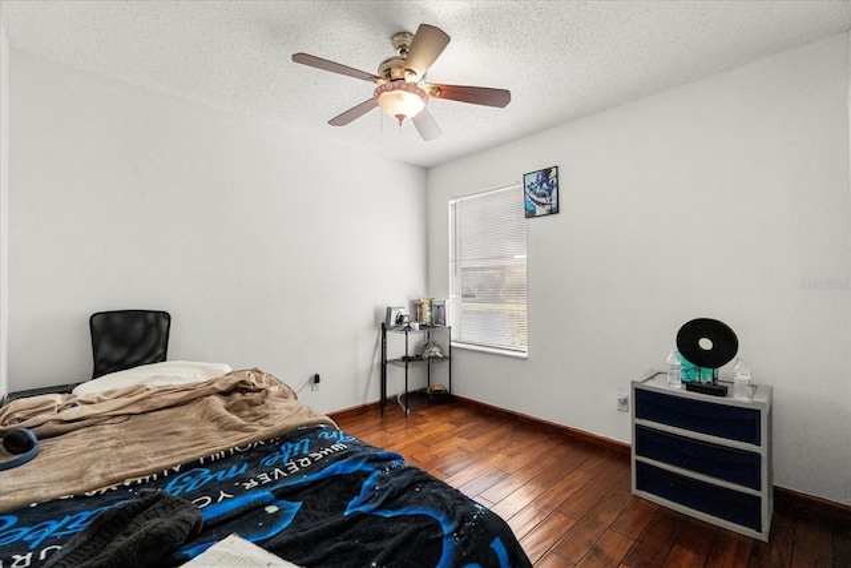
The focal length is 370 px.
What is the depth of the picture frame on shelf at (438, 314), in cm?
396.5
